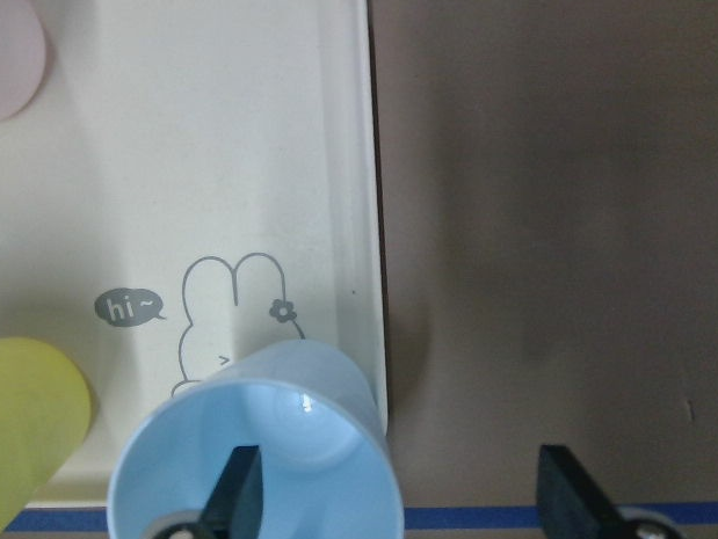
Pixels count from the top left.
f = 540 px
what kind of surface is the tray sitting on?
it's on a plain brownish-grey surface with a blue stripe along the bottom of the view.
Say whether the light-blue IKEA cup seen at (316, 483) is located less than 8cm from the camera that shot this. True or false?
False.
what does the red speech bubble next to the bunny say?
the speech bubble is actually grey, and it says "hi~".
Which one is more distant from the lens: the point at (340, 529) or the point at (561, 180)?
The point at (561, 180).
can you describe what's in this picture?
a gripper's dark fingers reach in over a light blue cup, with a yellow object and part of a pale pink one nearby on a pale tray that has a bunny drawing on it.
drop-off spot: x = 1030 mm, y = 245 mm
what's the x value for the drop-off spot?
the x value given is 1030 mm.
